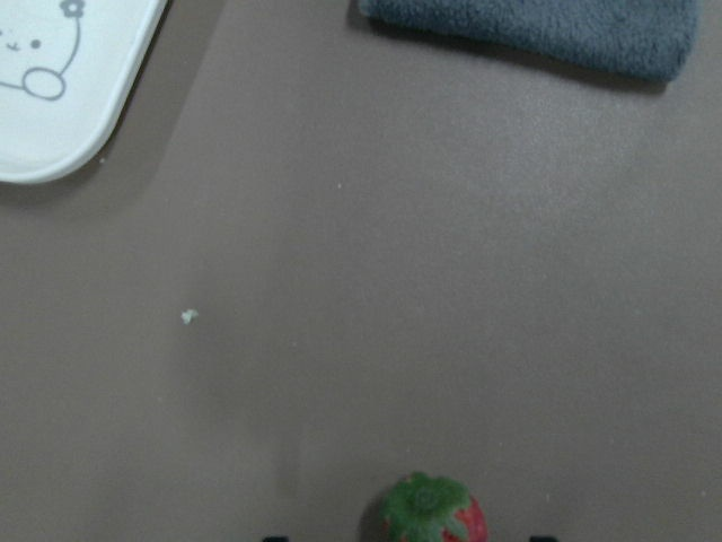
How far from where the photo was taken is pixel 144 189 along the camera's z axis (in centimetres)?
19.9

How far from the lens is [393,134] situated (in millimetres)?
197

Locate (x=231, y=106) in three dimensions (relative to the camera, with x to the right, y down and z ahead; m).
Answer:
(-0.050, -0.063, 0.201)

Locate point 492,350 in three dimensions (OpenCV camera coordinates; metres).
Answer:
(0.046, 0.029, 0.185)

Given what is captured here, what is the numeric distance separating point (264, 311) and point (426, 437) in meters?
0.073

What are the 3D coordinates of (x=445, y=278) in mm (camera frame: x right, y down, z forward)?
(30, 3, 189)

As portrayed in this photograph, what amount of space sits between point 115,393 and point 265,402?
0.055 metres

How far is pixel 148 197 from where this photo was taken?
0.651ft

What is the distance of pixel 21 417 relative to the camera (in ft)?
0.626

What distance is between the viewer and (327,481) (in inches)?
7.18

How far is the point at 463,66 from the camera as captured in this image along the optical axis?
19.9cm

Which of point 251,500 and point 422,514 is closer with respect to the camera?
point 422,514

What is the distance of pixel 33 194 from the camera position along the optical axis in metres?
0.201

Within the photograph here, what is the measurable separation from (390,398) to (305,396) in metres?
0.031

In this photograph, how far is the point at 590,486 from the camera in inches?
7.01

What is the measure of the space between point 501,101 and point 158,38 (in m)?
0.136

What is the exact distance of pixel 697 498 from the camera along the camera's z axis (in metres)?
0.176

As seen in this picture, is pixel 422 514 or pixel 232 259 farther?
pixel 232 259

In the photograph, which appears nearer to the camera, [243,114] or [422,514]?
[422,514]

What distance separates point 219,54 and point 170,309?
101 millimetres
